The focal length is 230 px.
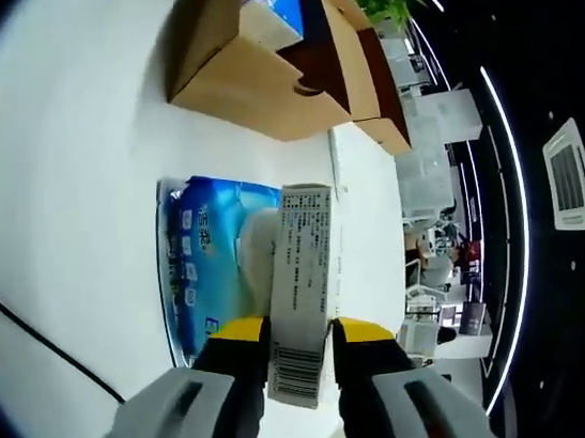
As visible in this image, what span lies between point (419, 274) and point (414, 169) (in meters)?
1.763

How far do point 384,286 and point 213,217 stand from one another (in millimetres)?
556

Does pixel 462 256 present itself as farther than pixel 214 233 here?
Yes

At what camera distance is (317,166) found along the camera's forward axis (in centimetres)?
32.4

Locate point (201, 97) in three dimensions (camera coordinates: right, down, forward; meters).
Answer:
(-0.072, -0.096, 0.149)

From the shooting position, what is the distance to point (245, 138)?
0.707 ft

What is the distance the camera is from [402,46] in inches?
50.12

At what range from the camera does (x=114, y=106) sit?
11.0cm

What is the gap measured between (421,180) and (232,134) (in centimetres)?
95.3

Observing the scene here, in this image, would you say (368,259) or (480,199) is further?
(480,199)

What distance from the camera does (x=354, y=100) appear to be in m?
0.236

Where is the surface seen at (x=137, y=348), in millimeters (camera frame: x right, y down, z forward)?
(-108, 91, 110)

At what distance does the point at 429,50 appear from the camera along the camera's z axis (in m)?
3.457

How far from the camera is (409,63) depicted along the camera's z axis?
4.252 feet

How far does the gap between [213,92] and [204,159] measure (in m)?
0.058

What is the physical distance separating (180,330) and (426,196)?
1.027 metres

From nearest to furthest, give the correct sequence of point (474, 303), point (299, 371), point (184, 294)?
point (299, 371) < point (184, 294) < point (474, 303)

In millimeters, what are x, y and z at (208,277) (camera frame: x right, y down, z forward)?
(-52, 36, 130)

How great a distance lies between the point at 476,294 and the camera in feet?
7.458

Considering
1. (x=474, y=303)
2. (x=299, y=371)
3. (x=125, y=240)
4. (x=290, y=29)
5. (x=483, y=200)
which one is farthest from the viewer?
(x=483, y=200)

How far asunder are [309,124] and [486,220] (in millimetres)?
5474

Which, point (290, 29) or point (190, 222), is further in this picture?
point (290, 29)

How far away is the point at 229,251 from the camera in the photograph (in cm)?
12.4
